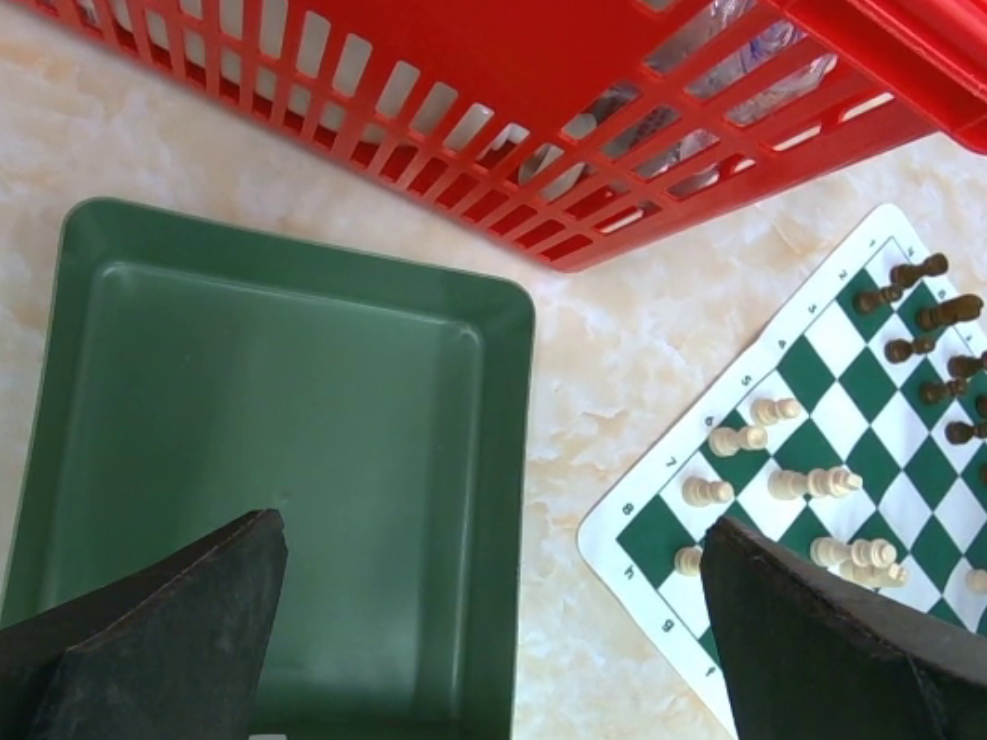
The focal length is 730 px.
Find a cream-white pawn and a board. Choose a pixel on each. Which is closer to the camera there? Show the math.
Cream-white pawn: at (699, 491), depth ≈ 39.2 cm
Board: at (818, 356), depth ≈ 44.5 cm
Depths: 39.2 < 44.5
Answer: cream-white pawn
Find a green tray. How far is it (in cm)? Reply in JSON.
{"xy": [236, 370], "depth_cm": 32.3}
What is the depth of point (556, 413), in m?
0.378
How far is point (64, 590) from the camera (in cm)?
28.9
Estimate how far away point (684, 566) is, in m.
0.387
